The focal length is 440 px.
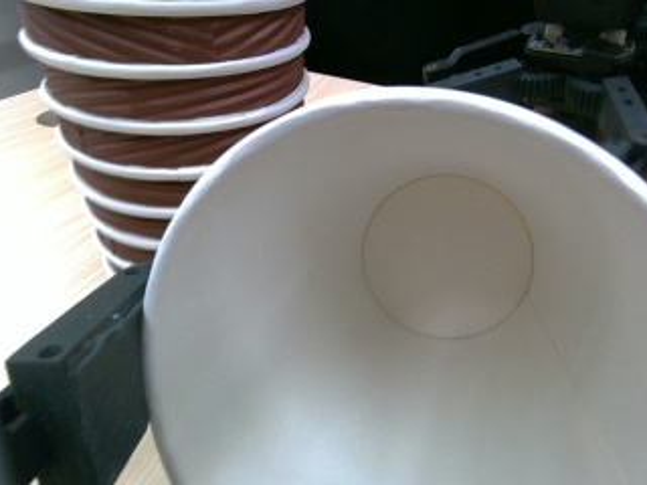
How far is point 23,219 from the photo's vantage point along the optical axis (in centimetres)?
30.3

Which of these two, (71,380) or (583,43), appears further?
(583,43)

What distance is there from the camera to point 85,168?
14.4cm

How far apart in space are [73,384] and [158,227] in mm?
95

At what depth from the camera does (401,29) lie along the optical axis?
0.633m

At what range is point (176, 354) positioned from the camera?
72mm

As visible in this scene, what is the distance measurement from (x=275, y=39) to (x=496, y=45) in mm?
144

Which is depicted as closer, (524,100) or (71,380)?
(71,380)

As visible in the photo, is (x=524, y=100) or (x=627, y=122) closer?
(x=627, y=122)

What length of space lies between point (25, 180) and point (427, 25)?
53.5 cm

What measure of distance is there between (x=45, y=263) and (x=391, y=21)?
563mm

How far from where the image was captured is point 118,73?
0.114 meters

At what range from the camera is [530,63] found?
20.4 cm

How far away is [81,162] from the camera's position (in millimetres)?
139

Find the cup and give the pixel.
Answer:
(445, 294)

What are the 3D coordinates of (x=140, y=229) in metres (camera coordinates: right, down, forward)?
(-0.061, -0.004, 0.148)

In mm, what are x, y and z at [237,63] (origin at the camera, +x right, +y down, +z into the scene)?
(-23, -49, 120)

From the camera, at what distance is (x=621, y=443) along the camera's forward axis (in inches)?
2.62
